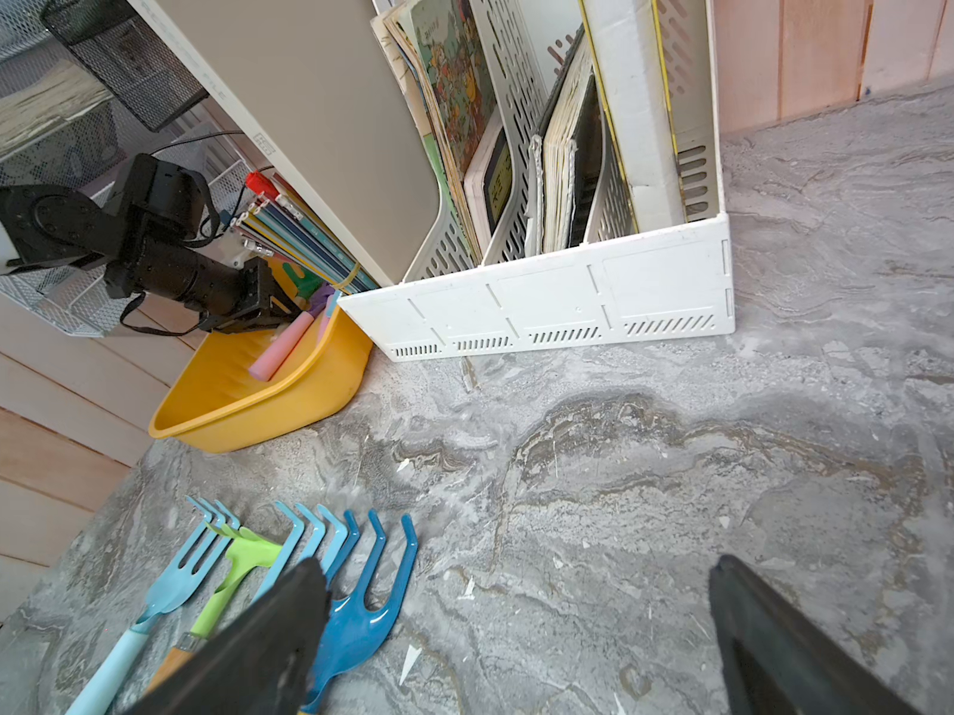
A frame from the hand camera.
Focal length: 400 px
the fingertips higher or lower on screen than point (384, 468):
lower
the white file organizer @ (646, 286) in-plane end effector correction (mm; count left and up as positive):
-83, +4
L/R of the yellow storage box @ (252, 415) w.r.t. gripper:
left
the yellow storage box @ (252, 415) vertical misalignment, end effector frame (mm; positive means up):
-140
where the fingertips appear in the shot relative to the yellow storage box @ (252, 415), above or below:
below
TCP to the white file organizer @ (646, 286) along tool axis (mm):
200
